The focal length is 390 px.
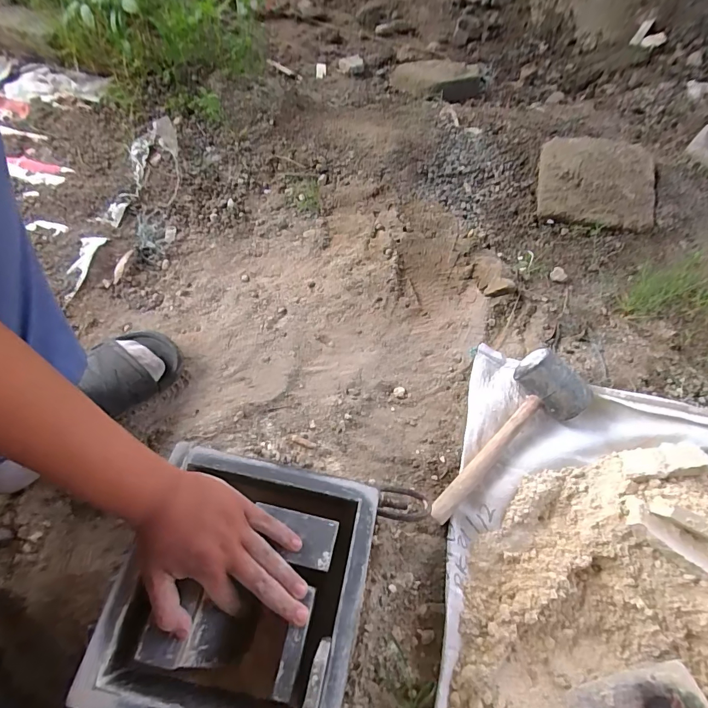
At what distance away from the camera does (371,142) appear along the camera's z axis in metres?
0.82

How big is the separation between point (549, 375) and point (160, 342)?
0.58m

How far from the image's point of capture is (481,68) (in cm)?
135.6

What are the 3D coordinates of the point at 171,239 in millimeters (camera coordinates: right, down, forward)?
(-348, -219, 746)

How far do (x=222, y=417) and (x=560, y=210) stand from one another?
2.291 ft

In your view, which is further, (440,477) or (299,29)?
(299,29)

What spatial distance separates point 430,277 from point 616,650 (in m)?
0.58

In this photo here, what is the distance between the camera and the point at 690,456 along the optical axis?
1.741 feet

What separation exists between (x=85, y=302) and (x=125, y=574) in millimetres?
473

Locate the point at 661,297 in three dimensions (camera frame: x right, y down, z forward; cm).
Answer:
(51.6, -9.4, 65.6)

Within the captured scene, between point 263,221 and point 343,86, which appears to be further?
point 343,86

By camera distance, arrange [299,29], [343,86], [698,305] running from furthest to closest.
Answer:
1. [299,29]
2. [343,86]
3. [698,305]

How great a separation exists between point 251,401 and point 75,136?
684 mm

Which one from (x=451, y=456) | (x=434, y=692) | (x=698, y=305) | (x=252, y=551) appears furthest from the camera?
(x=698, y=305)

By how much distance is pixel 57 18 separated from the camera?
2.676 ft

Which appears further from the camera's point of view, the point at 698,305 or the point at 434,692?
the point at 698,305

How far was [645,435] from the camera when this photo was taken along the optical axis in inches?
22.03

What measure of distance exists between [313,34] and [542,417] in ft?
5.17

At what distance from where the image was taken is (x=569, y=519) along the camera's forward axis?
1.704 feet

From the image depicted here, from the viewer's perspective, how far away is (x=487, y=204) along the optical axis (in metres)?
0.78

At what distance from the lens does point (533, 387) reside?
1.831 feet

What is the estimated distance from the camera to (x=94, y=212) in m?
0.73

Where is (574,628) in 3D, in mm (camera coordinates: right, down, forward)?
(268, 334, 475)
